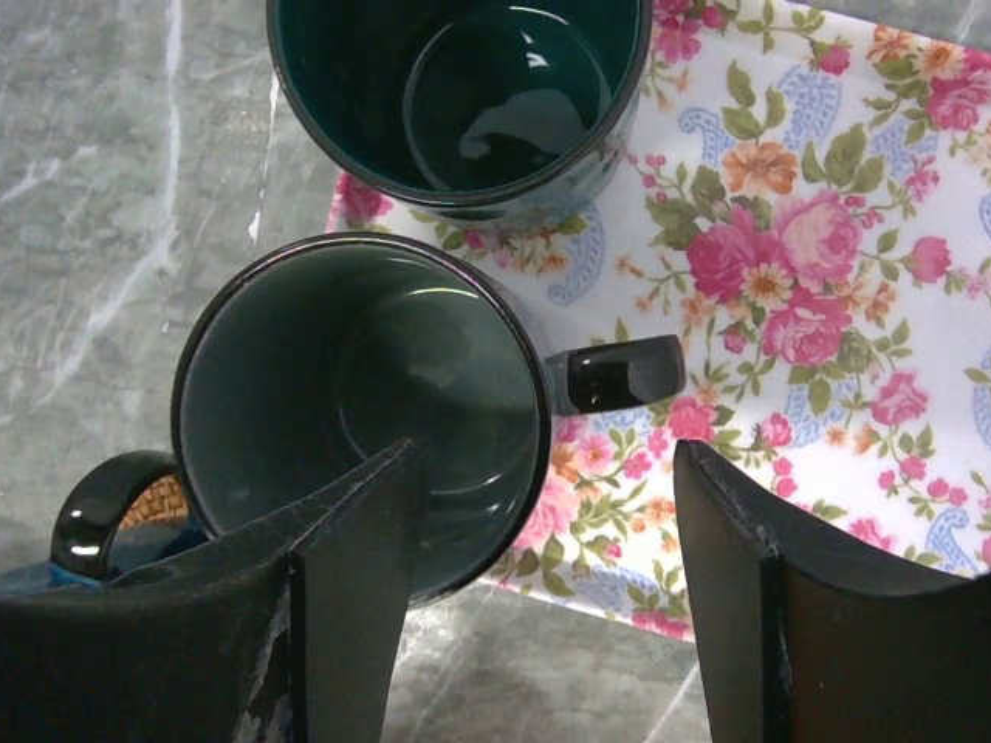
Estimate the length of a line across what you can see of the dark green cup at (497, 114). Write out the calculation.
True size ≈ 7.7 cm
Edges: (296, 114), (632, 114)
Size in pixels = 632 - 296 = 336 px
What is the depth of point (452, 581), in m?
0.156
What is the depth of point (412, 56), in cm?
22.2
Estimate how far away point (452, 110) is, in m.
0.231
